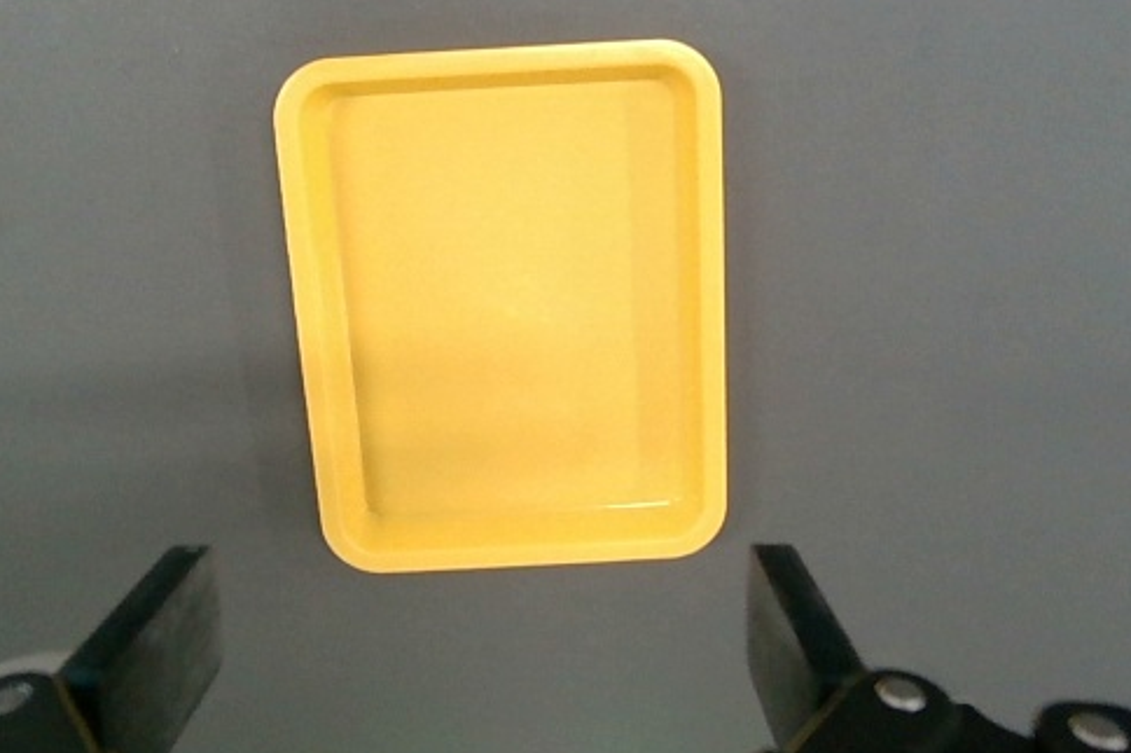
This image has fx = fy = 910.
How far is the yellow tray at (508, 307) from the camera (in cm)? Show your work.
True size ≈ 33.3 cm
Edge pixels: (494, 50), (522, 564)
Apparent size = √((522 - 494)² + (564 - 50)²) = 515 px
Distance = focal length · true size / apparent size = 910 · 33.3 / 515 = 58.8 cm
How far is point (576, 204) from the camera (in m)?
0.57
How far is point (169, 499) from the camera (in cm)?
61.8
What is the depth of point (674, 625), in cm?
63.4
